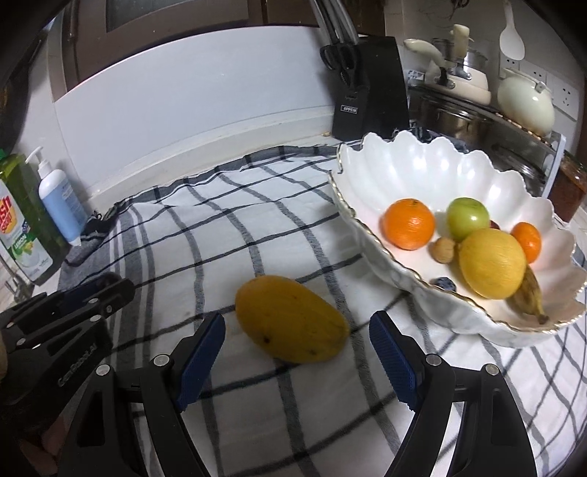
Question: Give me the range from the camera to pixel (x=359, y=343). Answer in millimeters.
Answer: ~140 mm

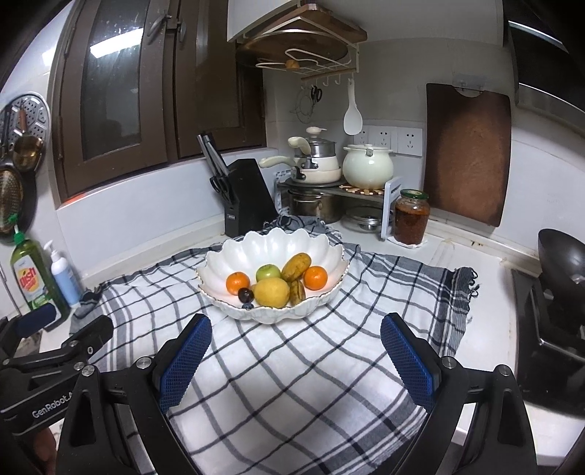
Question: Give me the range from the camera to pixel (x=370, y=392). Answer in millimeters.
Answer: ~241 mm

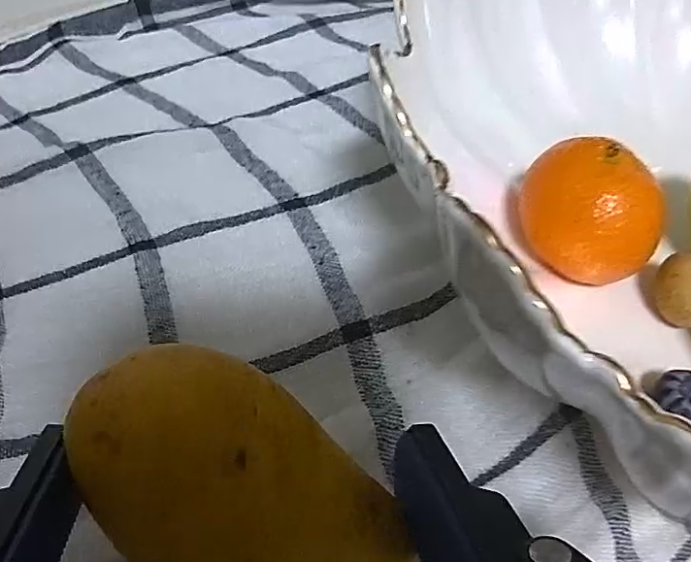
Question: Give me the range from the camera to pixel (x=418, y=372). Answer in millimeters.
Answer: ~167 mm

